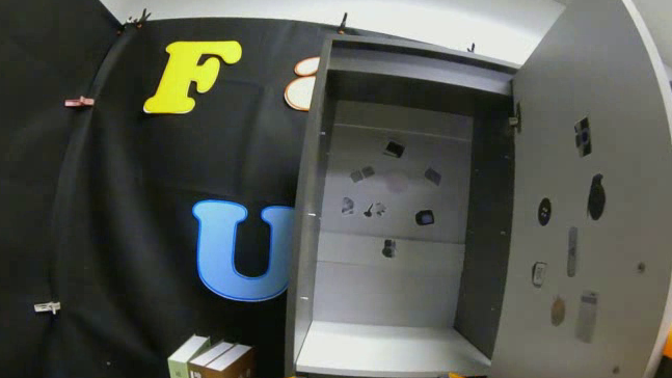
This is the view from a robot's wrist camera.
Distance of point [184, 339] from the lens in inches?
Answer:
32.3 inches
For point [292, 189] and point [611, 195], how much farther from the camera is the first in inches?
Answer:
26.1 inches
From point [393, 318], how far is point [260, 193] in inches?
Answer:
20.7 inches
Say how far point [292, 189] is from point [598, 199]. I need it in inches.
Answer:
30.4 inches
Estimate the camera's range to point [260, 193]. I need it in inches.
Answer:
36.5 inches
